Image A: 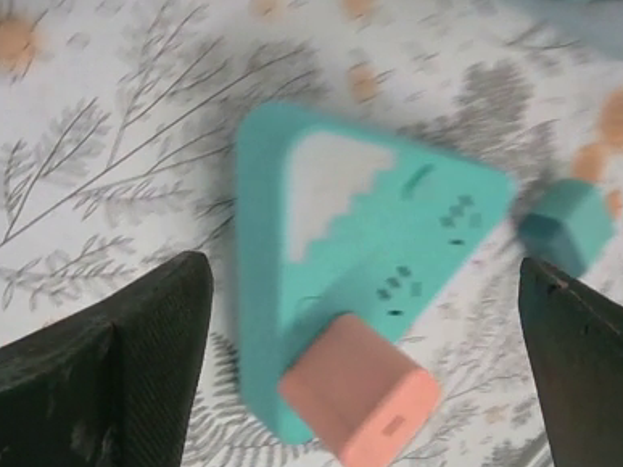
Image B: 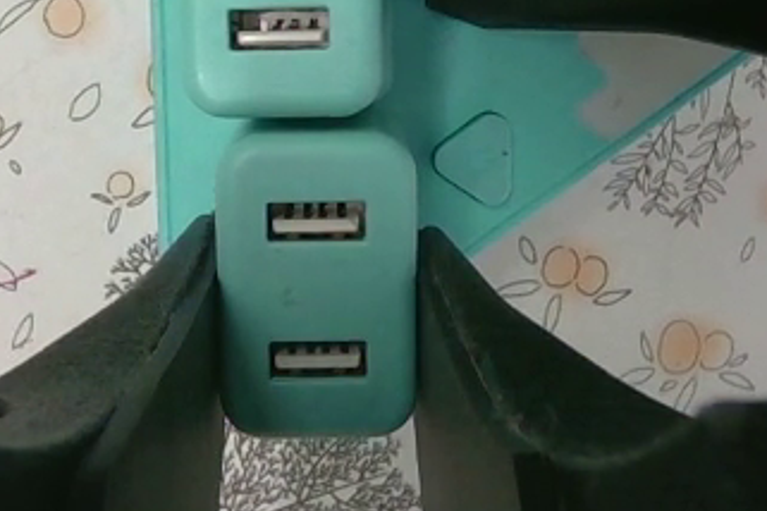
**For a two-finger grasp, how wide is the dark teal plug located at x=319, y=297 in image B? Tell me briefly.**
2.4 cm

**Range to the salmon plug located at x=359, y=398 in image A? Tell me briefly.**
Around 21.5 cm.

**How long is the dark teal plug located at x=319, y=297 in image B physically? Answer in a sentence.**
That's around 3.9 cm.

